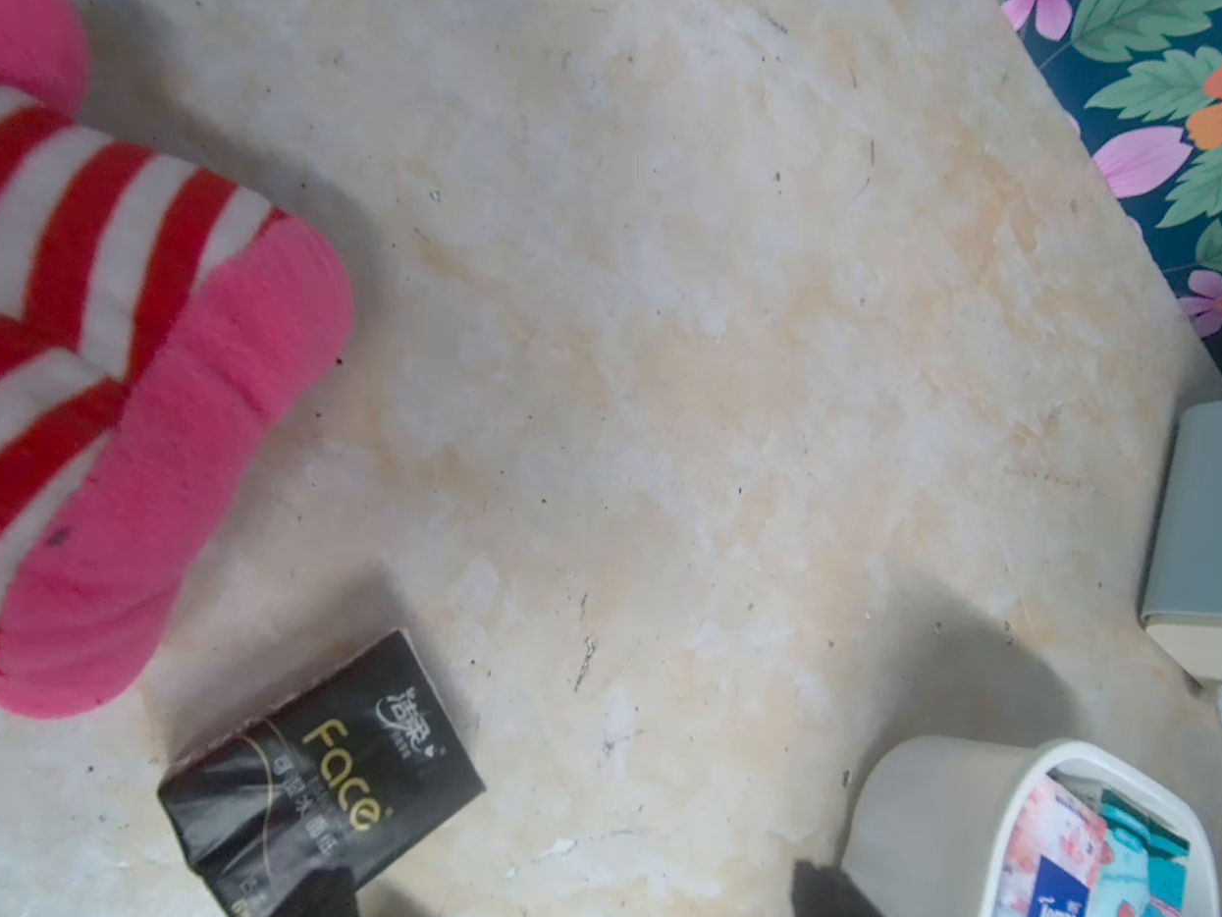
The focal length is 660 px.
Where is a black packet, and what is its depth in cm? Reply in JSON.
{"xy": [332, 783], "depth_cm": 15.7}
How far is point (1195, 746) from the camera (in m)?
0.406
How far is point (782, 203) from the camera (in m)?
0.267
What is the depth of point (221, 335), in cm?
11.3
